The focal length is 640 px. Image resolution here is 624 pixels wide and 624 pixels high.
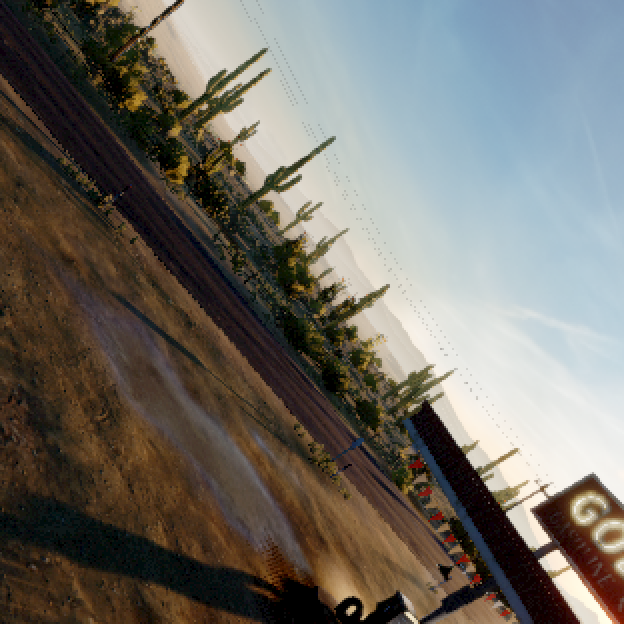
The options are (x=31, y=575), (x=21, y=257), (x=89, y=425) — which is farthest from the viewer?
(x=21, y=257)

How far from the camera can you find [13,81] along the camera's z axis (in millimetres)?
19126

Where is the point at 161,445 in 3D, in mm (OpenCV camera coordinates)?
(-3003, 2673, 12278)

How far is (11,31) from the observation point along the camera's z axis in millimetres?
23223

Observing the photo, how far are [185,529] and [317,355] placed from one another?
1019 inches

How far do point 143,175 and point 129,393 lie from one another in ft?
58.3

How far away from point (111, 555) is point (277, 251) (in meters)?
50.7

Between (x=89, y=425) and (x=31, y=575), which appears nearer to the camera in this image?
(x=31, y=575)

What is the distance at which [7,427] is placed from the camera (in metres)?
8.25

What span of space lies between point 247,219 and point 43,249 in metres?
47.2

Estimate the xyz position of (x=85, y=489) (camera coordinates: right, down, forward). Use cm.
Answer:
(-330, 259, 887)

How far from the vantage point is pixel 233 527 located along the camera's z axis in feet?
42.1

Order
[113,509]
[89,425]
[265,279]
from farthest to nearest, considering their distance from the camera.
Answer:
[265,279] > [89,425] > [113,509]

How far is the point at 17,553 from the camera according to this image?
687cm

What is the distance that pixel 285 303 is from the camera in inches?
1813

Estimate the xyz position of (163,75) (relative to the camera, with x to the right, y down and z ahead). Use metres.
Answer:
(-17.08, -25.99, 77.04)

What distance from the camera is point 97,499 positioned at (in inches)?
353

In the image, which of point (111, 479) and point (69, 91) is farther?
point (69, 91)

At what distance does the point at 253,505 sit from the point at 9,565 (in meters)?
8.51

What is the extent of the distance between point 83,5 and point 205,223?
19.7m

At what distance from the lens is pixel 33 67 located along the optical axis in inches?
889

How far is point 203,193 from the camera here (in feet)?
133

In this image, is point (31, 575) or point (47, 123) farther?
point (47, 123)
